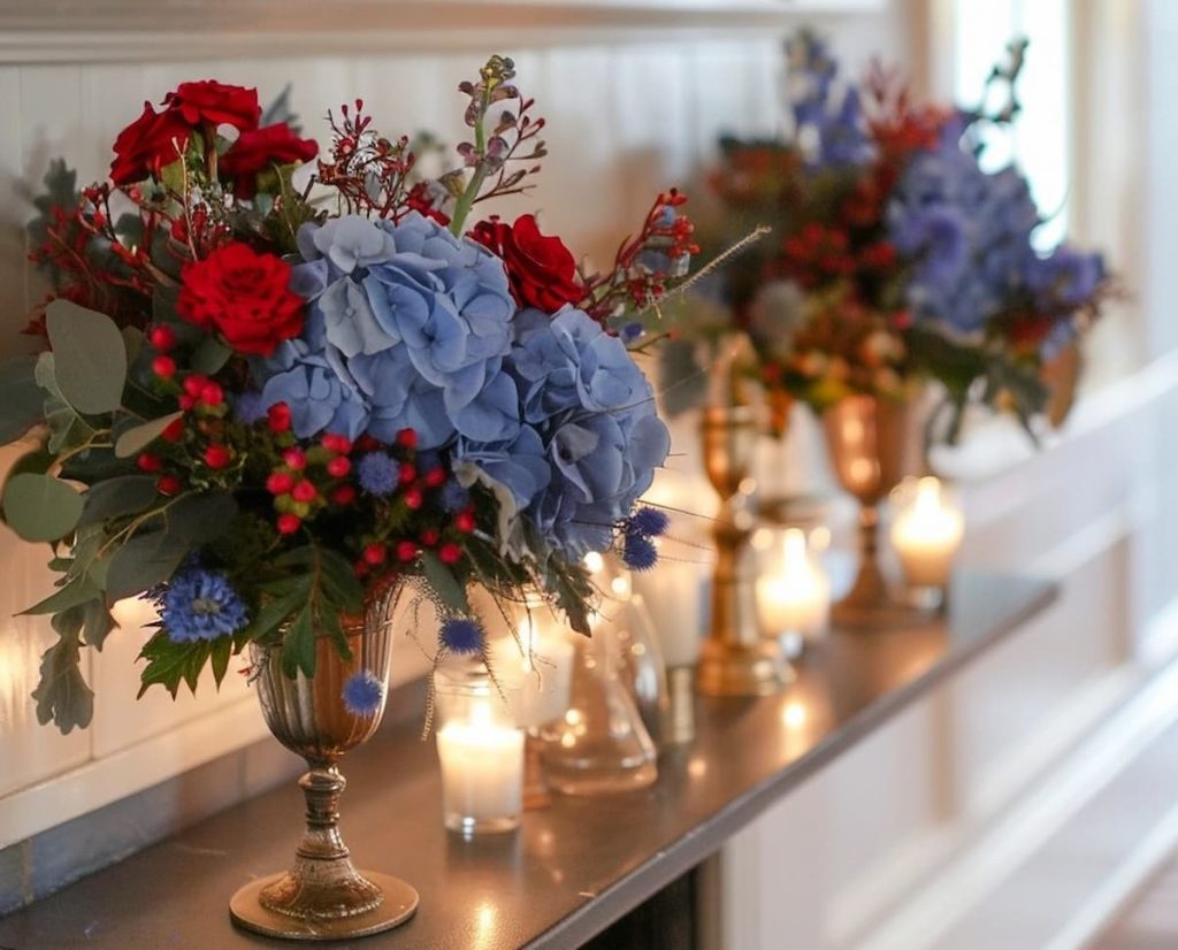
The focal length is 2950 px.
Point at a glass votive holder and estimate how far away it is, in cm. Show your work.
Location: (479, 755)
Endpoints: (467, 671), (489, 833)
Apparent span = √((489 − 467)² + (833 − 671)²) = 163 px
Real span ≈ 9.7 cm
Distance = focal length × real span / apparent span = 2950 × 9.7 / 163 = 175.6 cm
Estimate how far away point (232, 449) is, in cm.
145.2
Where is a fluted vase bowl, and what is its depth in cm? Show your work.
Location: (322, 745)
Endpoints: (318, 940), (346, 618)
Apparent span = √((346 − 318)² + (940 − 618)²) = 323 px
Real span ≈ 17.4 cm
Distance = focal length × real span / apparent span = 2950 × 17.4 / 323 = 158.9 cm
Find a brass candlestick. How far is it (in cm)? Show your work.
Location: (733, 568)
Endpoints: (726, 406), (740, 694)
Apparent span = √((740 − 726)² + (694 − 406)²) = 288 px
Real span ≈ 20.4 cm
Distance = focal length × real span / apparent span = 2950 × 20.4 / 288 = 209.0 cm
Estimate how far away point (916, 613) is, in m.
2.296
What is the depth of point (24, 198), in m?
1.629
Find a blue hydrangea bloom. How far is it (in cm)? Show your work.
Location: (397, 335)
Endpoints: (291, 285), (515, 384)
Apparent span = √((515 − 291)² + (384 − 285)²) = 245 px
Real span ≈ 12.0 cm
Distance = focal length × real span / apparent span = 2950 × 12.0 / 245 = 144.5 cm
